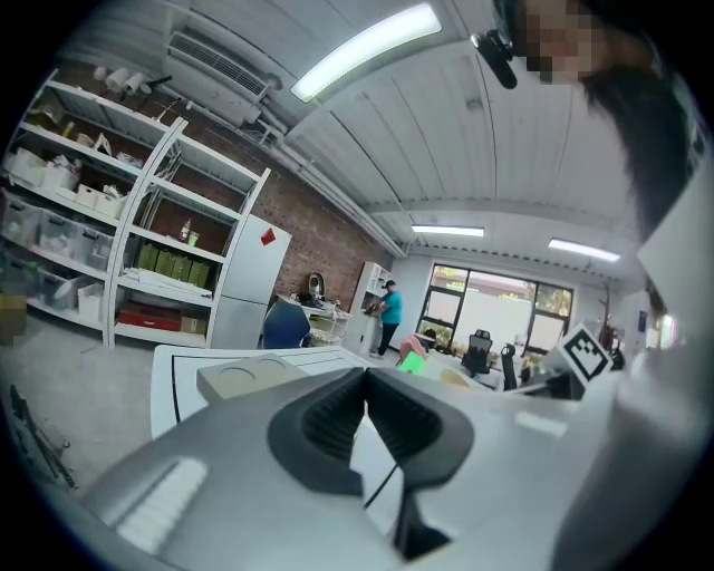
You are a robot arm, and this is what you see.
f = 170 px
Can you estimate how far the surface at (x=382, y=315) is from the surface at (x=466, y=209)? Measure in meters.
Somewhere around 2.49 metres.
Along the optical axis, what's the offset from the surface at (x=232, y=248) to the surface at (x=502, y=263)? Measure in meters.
Just about 1.98 metres.
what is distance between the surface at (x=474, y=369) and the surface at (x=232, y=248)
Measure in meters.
About 4.42 metres apart.
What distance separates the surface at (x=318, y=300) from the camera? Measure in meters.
Roughly 2.57 metres from the viewpoint.
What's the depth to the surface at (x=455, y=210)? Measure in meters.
Estimated at 2.27 metres.
